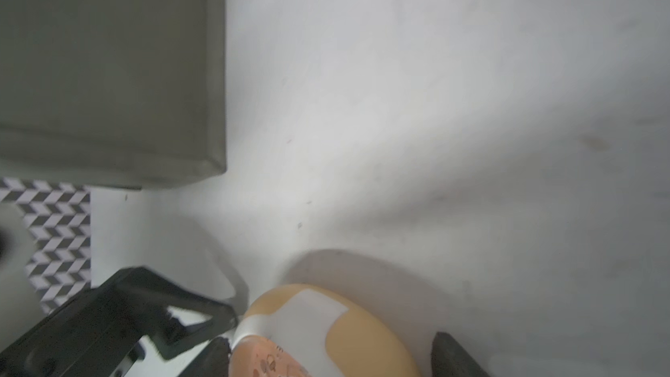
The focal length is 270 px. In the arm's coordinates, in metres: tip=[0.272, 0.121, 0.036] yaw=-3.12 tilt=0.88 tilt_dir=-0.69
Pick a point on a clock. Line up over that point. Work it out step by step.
Clock: pixel (348, 348)
Where the gripper would land: (354, 321)
Error right in the image ≈ 0.017 m (measured in the arm's xy plane; from this camera angle, the point appears left of the landing spot)
Error up in the image ≈ 0.006 m (measured in the arm's xy plane; from this camera angle, the point appears below the landing spot)
Image right, in the arm's axes = (cos(yaw), sin(yaw)) = (cos(-3.12), sin(-3.12)) = (-1.000, -0.022)
Image up, in the arm's axes = (-sin(yaw), cos(yaw)) = (0.022, -1.000)
Move = error right × image right + error up × image up = 0.017 × (-1.000, -0.022) + 0.006 × (0.022, -1.000) = (-0.017, -0.006) m
New position = tip + move = (0.272, 0.121) + (-0.017, -0.006) = (0.255, 0.115) m
Length of the move = √((-0.017)² + (-0.006)²) = 0.018 m
Lined up before moving (within 0.02 m)? 0.018 < 0.02, so yes
